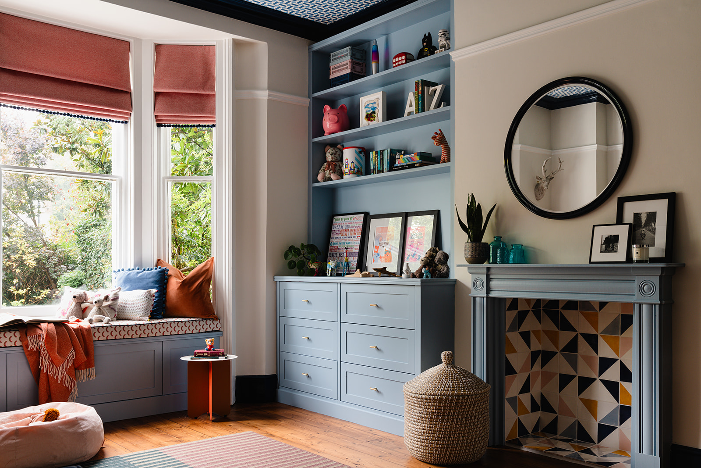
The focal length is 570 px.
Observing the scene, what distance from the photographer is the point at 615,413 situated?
10.3ft

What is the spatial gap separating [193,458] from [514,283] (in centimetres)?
187

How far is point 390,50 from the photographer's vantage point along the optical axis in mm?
4238

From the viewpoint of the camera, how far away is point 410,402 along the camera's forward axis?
2.93m

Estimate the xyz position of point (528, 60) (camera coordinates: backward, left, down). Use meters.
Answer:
(-3.14, -0.98, -0.96)

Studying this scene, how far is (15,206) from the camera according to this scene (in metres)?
3.85

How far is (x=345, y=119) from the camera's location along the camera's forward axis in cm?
434

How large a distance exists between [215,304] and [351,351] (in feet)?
3.83

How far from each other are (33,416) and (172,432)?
77cm

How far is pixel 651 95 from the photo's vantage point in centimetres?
264

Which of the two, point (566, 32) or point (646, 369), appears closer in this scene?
point (646, 369)

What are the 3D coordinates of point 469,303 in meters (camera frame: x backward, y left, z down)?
(-3.35, -0.70, 0.41)

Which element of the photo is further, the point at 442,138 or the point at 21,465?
the point at 442,138

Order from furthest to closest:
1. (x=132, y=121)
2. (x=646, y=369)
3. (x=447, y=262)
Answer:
(x=132, y=121) > (x=447, y=262) > (x=646, y=369)

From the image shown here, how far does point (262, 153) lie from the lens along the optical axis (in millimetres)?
4324

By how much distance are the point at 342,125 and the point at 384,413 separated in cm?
212

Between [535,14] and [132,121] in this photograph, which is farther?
[132,121]

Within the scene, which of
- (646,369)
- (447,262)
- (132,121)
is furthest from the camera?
(132,121)

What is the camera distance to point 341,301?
12.4 feet

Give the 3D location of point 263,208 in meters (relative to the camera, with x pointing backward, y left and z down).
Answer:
(-4.31, 0.66, -0.20)

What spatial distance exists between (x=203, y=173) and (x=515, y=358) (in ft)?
8.61

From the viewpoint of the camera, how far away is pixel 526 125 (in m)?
3.12

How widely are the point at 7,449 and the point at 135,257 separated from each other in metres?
1.78
